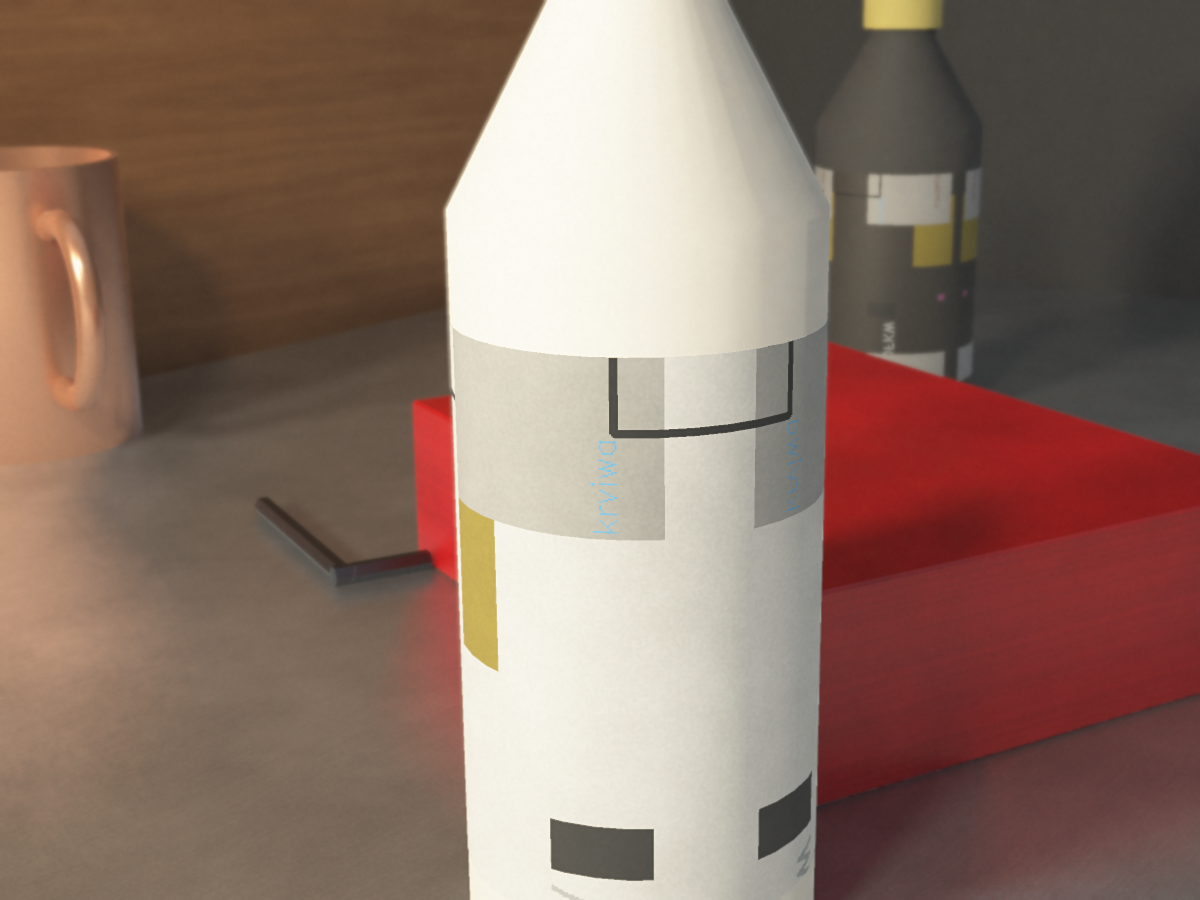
What is the depth value of the hex key located at <335, 563>? A rough figure will do.
Answer: approximately 53 centimetres
Between the spot at pixel <370, 325> and the mug located at <43, 309>, which is nearer the lens?
Answer: the mug located at <43, 309>
State how much farther from the camera the spot at pixel <438, 383> is than the spot at pixel <464, 387>. A rough figure will do.
Answer: approximately 47 centimetres
Of the bottle located at <902, 196> and the spot at pixel <561, 566>, which lies nearer to the camera?
Answer: the spot at pixel <561, 566>
Quick one: depth of the spot at pixel <1068, 110>? A rough figure will do.
Answer: approximately 95 centimetres
camera to the spot at pixel <975, 471> distance pls
A rough figure will do.
Answer: approximately 46 centimetres
Depth of the spot at pixel <461, 821> from the viewer? A rough figure will do.
Answer: approximately 39 centimetres
